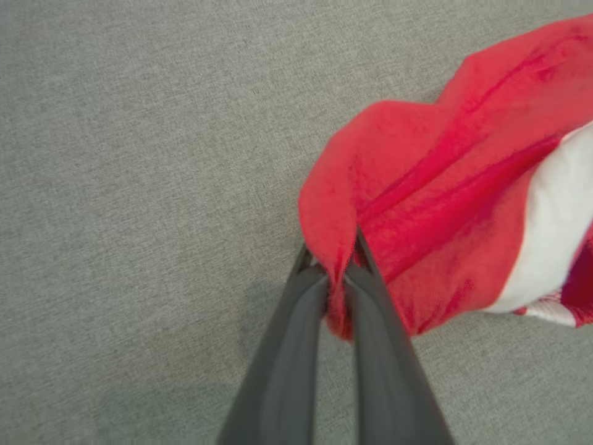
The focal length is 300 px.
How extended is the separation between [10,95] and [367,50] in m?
0.192

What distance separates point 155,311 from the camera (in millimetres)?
140

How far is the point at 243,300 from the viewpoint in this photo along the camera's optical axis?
0.143 metres

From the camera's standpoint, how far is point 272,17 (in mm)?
173

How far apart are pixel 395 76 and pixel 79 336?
0.205 meters

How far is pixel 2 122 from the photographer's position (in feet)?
0.506

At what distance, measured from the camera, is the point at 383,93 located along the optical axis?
16.5cm

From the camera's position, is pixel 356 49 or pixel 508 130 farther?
pixel 356 49

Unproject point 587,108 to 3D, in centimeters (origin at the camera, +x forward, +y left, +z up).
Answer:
(12.5, -13.9, 5.5)

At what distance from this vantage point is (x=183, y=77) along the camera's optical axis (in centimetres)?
16.2

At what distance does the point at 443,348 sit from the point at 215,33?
0.208 meters

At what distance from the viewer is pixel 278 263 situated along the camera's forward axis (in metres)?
0.146

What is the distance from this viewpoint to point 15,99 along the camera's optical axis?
157 mm

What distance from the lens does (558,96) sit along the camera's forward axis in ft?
0.445

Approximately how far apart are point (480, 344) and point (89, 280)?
19.0 cm

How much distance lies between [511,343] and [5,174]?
26.5cm

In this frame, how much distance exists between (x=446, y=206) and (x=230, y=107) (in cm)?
11.9

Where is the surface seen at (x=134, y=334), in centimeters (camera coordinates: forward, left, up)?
(13.9, 7.1, -4.9)

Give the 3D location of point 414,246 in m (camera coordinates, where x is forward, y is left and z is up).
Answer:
(0.131, -0.053, -0.011)
